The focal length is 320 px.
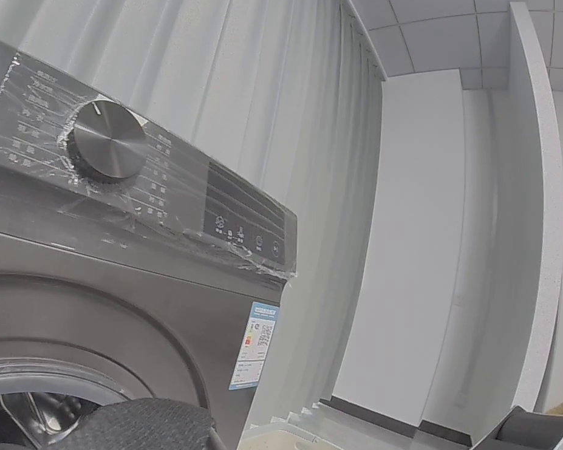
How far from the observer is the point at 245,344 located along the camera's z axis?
0.361 m

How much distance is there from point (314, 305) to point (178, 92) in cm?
138.1

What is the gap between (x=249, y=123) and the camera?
121.7 centimetres

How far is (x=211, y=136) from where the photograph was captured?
104.4cm

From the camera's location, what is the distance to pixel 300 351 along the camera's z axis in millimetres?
1785

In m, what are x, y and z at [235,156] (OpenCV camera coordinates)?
(-0.161, -0.250, 1.147)

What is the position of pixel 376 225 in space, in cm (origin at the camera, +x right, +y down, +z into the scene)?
(77.1, -0.7, 264.9)

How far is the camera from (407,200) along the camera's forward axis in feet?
8.550

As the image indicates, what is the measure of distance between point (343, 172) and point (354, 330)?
1.215 meters

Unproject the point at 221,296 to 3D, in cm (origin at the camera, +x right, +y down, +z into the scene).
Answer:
(-5.9, 7.3, 31.6)

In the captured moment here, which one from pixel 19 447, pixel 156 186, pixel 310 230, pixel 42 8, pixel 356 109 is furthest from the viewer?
pixel 356 109

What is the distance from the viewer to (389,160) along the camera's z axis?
9.069ft

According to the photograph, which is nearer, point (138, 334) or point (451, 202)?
point (138, 334)

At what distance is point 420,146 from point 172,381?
2861 mm

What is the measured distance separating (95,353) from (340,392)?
100.51 inches

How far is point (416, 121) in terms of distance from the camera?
2.768 m

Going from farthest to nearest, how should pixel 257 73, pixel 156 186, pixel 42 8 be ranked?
pixel 257 73 → pixel 42 8 → pixel 156 186

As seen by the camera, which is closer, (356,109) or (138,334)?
(138,334)

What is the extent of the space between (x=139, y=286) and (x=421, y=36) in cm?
302.8

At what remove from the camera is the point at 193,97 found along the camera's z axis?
0.959m

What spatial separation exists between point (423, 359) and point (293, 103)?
6.374ft

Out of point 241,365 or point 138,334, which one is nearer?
point 138,334

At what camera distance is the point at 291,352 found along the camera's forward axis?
1.685m
